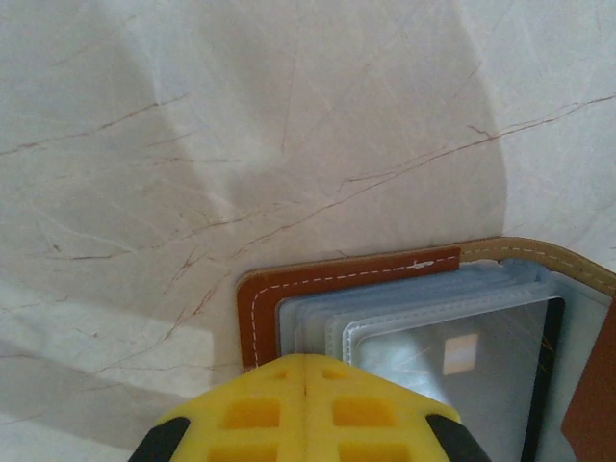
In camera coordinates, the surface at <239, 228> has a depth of 3.2 in.
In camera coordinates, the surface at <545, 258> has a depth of 3.8 in.
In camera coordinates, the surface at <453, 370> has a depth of 4.0 in.
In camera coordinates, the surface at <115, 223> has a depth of 2.9 in.
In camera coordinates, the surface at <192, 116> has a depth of 2.8 in.
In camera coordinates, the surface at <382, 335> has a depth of 3.6 in.
